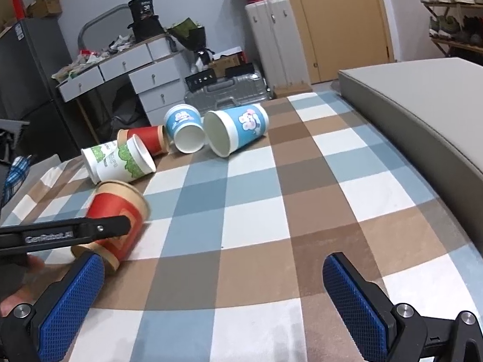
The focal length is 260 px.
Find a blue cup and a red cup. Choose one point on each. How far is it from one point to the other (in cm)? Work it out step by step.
Blue cup: at (232, 129), depth ≈ 35.5 cm
Red cup: at (154, 136), depth ≈ 45.0 cm
Difference in the image plane ≈ 13.0 cm
Depth difference = 45.0 − 35.5 = 9.5 cm
Straight-line distance = √(difference in the image plane² + depth difference²) = √(13.0² + 9.5²) = 16.1 cm
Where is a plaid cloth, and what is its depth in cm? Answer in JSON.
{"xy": [218, 330], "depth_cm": 16.6}
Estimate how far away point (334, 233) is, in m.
0.207
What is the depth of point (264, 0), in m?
1.325
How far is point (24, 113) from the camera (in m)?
1.786
